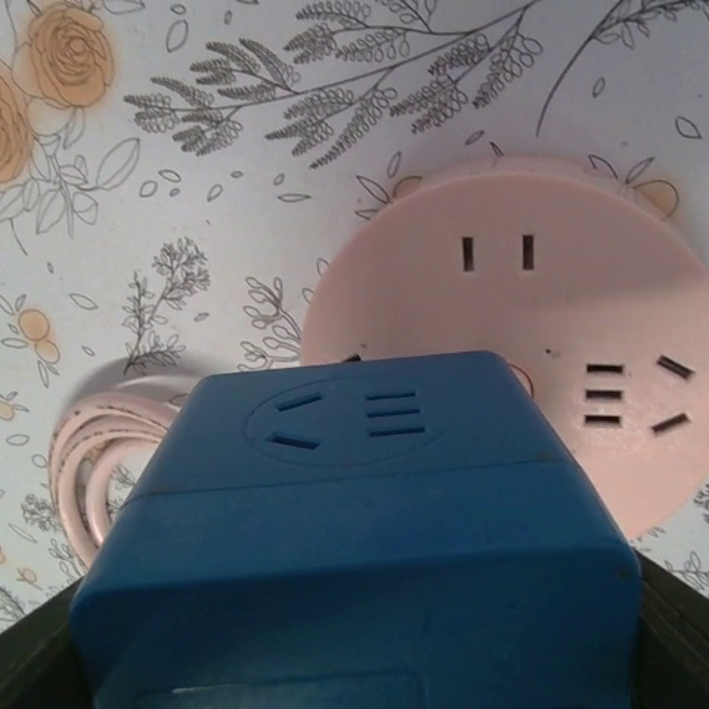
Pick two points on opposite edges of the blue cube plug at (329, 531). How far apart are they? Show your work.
Physical size ≈ 5.8 cm
Edges: (111, 531), (618, 531)
Apparent size = 618 - 111 = 507 px
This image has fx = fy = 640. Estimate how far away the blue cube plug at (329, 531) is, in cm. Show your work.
Distance from the camera = focal length * physical size / apparent size = 640 * 5.8 / 507 = 7.3 cm
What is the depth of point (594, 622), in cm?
6.9
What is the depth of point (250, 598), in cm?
6.7
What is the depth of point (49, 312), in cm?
21.1
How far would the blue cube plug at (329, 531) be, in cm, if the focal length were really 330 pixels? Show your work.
Distance from the camera = focal length * physical size / apparent size = 330 * 5.8 / 507 = 3.8 cm
